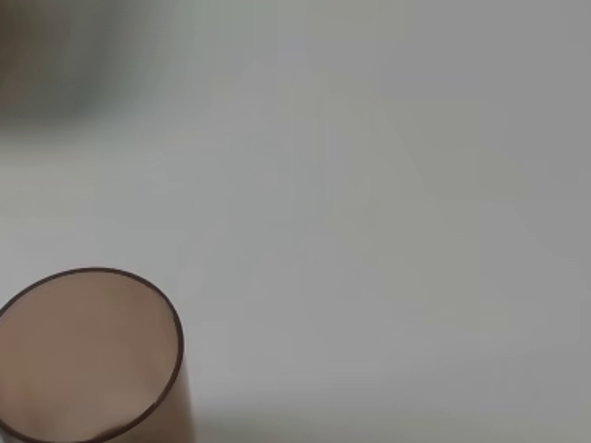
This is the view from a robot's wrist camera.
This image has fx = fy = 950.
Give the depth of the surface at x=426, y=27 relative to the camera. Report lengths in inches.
22.2 in
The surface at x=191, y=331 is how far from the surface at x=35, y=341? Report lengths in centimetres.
10.1 cm
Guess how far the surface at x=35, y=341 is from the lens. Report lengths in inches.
13.3 in
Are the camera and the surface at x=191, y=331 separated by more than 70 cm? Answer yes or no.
no
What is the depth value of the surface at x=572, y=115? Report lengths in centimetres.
51.6 cm
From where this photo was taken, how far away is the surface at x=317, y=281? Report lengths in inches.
17.6 in
